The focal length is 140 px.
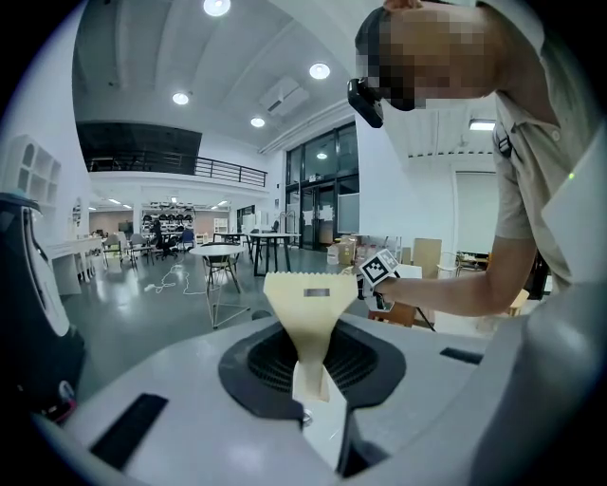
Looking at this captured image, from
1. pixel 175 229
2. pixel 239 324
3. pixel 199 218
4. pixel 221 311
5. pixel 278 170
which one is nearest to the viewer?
pixel 239 324

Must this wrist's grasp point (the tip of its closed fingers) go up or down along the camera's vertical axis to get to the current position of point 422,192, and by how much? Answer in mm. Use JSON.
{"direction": "up", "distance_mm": 1219}

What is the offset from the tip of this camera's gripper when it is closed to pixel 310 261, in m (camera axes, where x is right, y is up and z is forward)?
(0.165, -0.494, 3.664)

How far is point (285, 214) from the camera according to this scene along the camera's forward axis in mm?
6315

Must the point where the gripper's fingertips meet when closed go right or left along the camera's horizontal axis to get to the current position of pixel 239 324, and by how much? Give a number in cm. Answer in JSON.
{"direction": "left", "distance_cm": 59.8}

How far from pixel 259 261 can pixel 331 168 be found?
405.8 cm

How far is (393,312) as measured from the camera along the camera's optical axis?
1.03m

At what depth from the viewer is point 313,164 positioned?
5.43 meters

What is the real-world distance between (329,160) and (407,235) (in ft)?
12.31

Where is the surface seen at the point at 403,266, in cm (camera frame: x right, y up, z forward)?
(111.1, -28.3, 139.7)

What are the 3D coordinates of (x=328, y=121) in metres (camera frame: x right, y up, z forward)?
(0.875, 4.261, 4.197)

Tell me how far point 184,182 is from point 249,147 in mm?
3619

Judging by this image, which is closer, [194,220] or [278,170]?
[194,220]

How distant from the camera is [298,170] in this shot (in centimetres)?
601.3

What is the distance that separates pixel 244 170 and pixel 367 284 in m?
7.32

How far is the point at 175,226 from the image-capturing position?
427.6cm

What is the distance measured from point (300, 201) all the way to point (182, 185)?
4.63m

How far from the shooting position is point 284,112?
4.29 meters

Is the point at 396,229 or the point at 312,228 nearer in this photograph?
the point at 396,229

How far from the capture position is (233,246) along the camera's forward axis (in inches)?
54.78

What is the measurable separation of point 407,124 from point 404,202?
185.9 centimetres

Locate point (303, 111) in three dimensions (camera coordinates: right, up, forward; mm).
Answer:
(-42, 5003, 4391)

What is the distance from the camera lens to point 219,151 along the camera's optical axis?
201.70 inches

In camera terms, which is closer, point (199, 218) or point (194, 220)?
point (194, 220)

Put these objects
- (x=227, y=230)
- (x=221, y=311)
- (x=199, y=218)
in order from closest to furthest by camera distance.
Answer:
(x=221, y=311) < (x=199, y=218) < (x=227, y=230)

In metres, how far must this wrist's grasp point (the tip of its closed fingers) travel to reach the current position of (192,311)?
1.76

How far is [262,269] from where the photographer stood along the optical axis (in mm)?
2995
